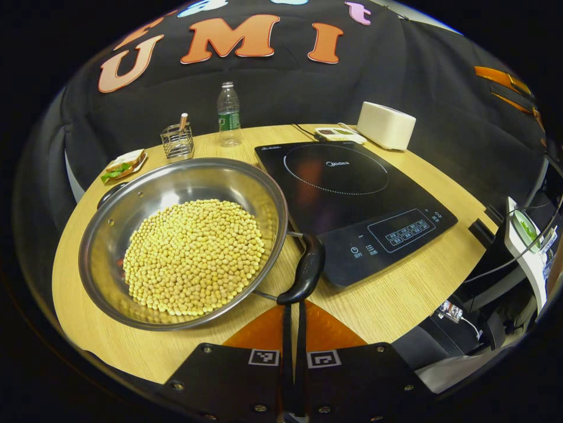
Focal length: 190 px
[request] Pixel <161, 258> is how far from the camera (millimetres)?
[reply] Relative to the camera, pixel <161, 258> sits at a depth of 209 mm.
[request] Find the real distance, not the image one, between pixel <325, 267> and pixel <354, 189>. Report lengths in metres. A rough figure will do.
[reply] The distance separating pixel <325, 267> and pixel <354, 189> is roughly 0.16 m.
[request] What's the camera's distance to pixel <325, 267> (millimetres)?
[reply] Relative to the camera, pixel <325, 267> sits at a depth of 174 mm.
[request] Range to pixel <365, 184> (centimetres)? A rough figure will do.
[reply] The z-distance from the camera to pixel <365, 184> is 28 cm.
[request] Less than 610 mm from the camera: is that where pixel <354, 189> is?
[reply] Yes
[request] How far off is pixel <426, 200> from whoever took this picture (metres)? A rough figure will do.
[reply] From the lens, pixel <426, 200> is about 0.26 m away.
